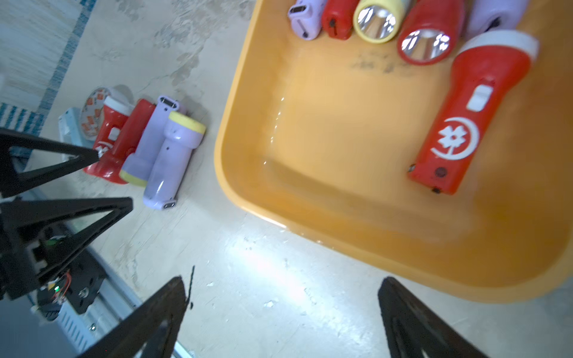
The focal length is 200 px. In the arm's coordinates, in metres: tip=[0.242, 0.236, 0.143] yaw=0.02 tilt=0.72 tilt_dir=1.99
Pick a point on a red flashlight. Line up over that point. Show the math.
Red flashlight: at (494, 60)
Where the gripper would land: (322, 251)
Offset right in the picture: about 0.144 m
Offset up in the picture: about 0.147 m
Picture right, in the arm's axes = (cos(yaw), sin(yaw)) = (cos(0.02), sin(0.02)) = (1.000, 0.020)
Picture up, in the arm's axes = (-sin(yaw), cos(yaw)) = (-0.020, 1.000)
Move = offset right * picture right + offset up * picture up = 0.144 * (1.000, 0.020) + 0.147 * (-0.020, 1.000) = (0.141, 0.150) m
Target = tip + move = (0.242, 0.236) + (0.141, 0.150) = (0.383, 0.386) m
Distance to move = sqrt(0.141^2 + 0.150^2) = 0.206 m
Already lined up (within 0.02 m)? 0.206 >= 0.02, so no
